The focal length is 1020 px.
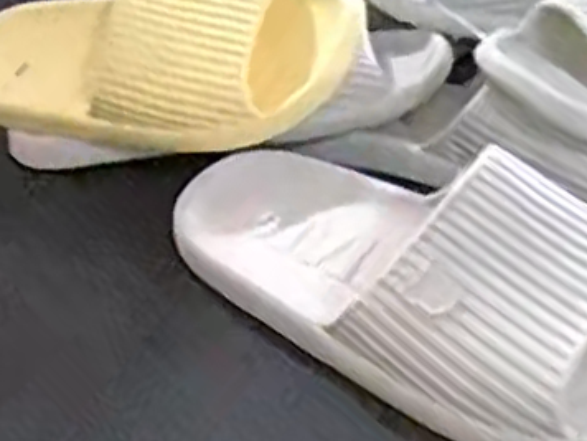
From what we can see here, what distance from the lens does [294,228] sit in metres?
0.525

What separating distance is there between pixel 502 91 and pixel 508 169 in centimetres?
11.3

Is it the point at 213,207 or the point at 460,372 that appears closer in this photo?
the point at 460,372

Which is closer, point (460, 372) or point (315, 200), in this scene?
point (460, 372)

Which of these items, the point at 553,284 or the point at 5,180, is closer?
the point at 553,284

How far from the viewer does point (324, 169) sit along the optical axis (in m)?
0.547

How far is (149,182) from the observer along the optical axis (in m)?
0.638

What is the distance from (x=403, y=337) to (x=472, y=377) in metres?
0.032

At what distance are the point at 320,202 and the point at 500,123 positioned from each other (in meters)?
0.108

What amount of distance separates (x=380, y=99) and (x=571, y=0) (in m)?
0.121

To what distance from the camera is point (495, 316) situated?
425 millimetres

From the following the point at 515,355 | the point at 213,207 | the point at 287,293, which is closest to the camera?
the point at 515,355

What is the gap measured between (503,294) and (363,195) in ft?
0.404

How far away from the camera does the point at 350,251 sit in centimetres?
51.0

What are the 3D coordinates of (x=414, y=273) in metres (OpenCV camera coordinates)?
(0.051, 0.022, 0.435)

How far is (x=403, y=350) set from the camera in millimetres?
429

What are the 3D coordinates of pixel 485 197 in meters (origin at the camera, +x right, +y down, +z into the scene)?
(0.081, -0.010, 0.438)

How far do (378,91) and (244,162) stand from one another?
0.103 metres

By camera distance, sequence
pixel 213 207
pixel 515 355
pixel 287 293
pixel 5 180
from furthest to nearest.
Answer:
1. pixel 5 180
2. pixel 213 207
3. pixel 287 293
4. pixel 515 355

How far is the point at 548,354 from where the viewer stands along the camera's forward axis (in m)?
0.418

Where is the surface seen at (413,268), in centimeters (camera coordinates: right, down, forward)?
(5.0, 2.0, 43.6)

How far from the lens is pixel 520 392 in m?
0.416

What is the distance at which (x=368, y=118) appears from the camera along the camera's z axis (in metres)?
0.617
